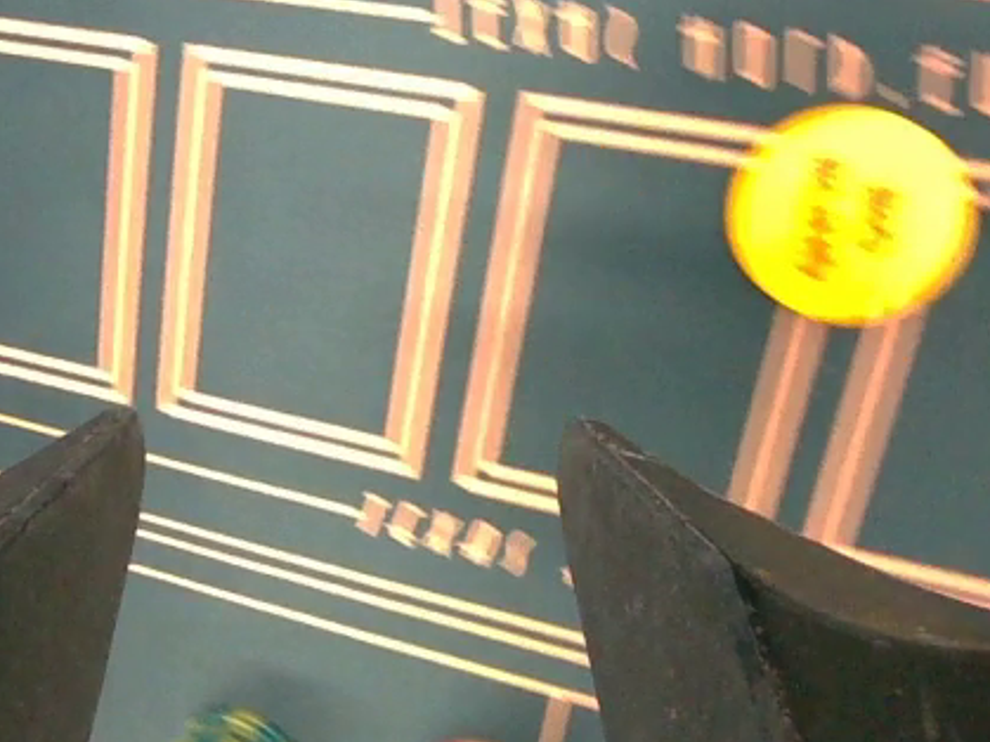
With x growing to the right, is centre_x minus the yellow-orange big-blind disc's x less than zero?
Options: yes | no
yes
Starting from the centre of the picture, which direction leads toward the yellow-orange big-blind disc, left or right?
Options: left | right
right
